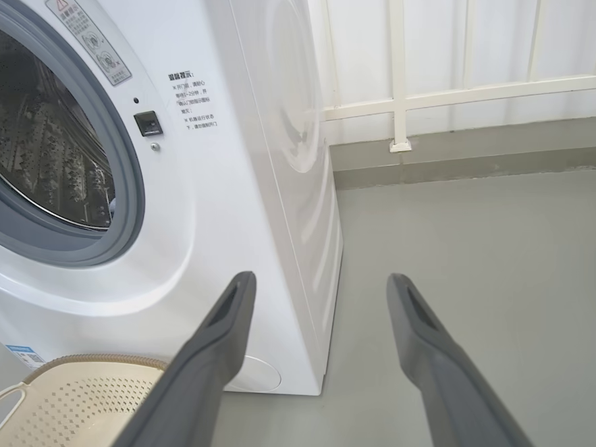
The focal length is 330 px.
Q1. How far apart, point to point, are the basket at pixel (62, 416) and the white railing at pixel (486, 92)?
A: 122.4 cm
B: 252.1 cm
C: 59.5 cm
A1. A

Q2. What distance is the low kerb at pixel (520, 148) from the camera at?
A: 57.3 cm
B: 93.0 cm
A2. B

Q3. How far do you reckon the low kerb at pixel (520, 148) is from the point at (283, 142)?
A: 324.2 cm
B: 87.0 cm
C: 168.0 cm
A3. B

